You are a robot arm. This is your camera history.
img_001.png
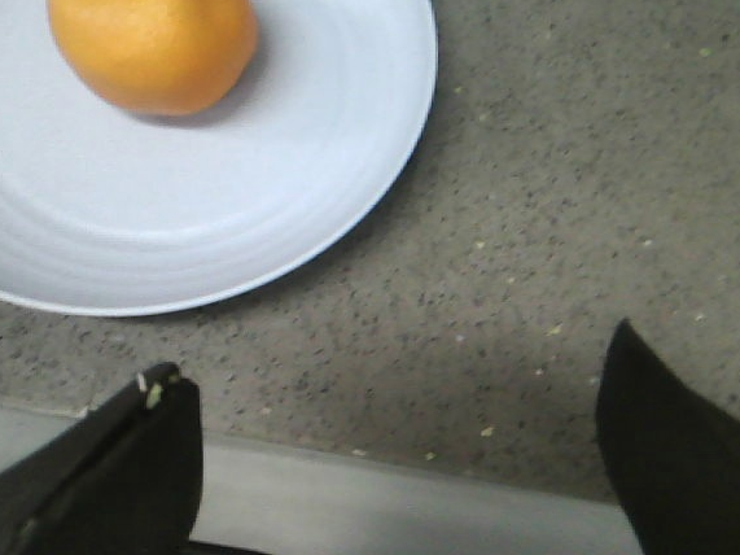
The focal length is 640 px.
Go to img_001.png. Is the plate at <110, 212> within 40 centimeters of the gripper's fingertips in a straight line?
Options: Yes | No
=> Yes
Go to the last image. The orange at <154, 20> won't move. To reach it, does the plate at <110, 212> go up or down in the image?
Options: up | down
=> up
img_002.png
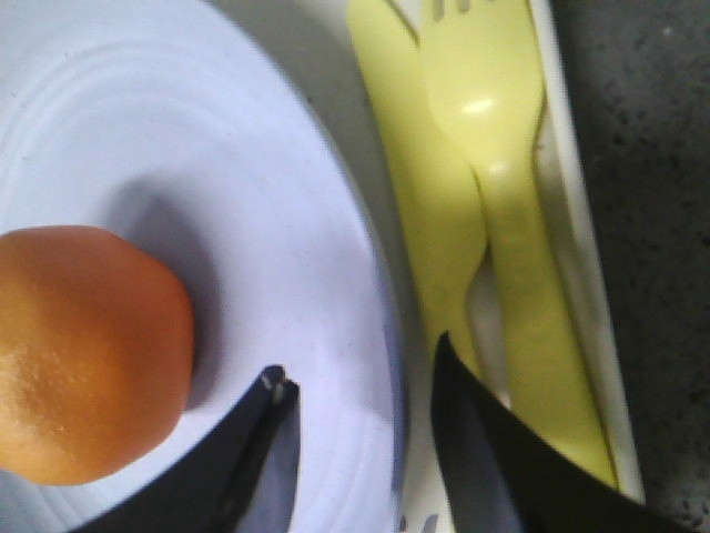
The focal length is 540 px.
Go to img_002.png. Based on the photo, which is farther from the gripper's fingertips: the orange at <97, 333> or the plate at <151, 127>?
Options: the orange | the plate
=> the plate
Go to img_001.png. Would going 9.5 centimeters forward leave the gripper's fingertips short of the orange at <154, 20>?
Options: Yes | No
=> Yes
